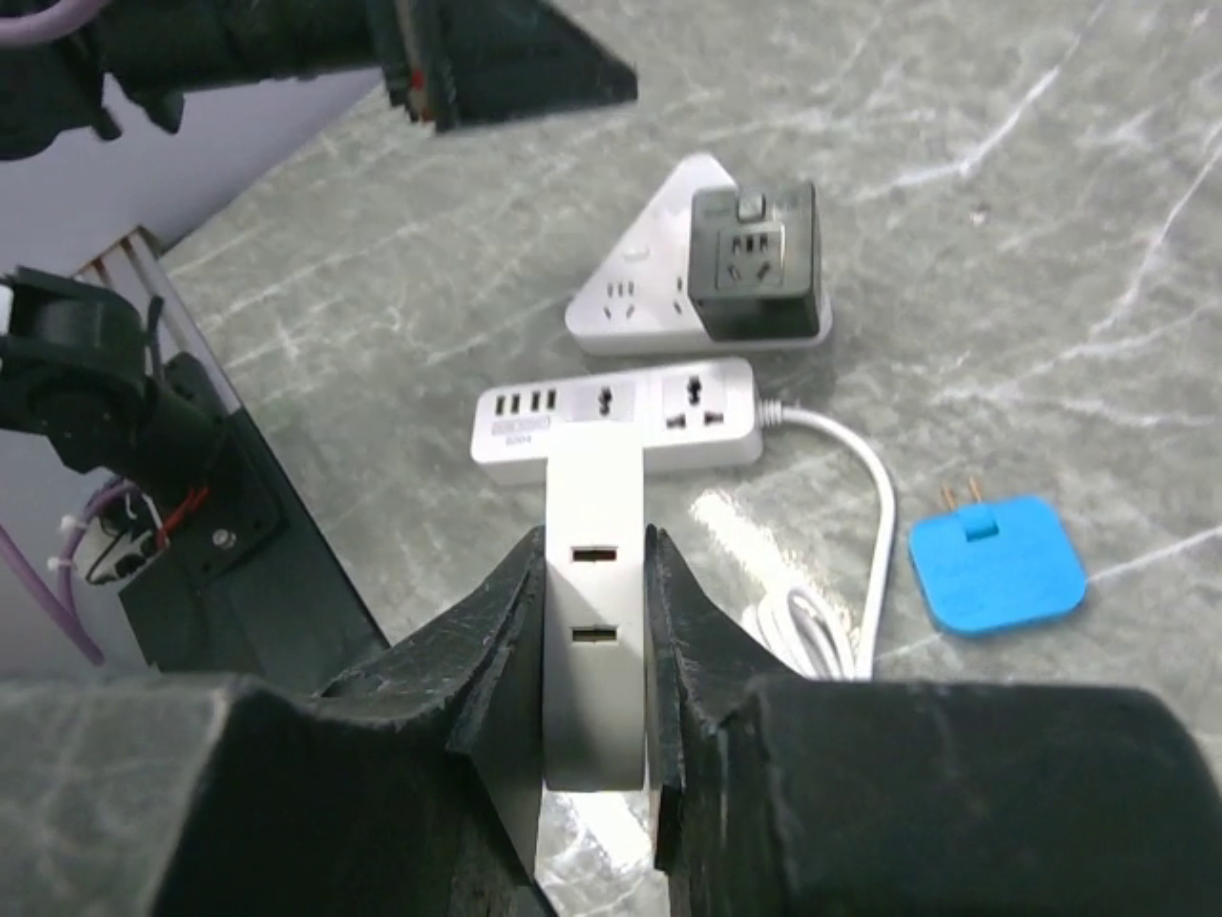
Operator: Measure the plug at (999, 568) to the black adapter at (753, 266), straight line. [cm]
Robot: 18
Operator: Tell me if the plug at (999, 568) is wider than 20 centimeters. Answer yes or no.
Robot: No
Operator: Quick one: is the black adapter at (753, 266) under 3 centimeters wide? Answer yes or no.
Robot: No
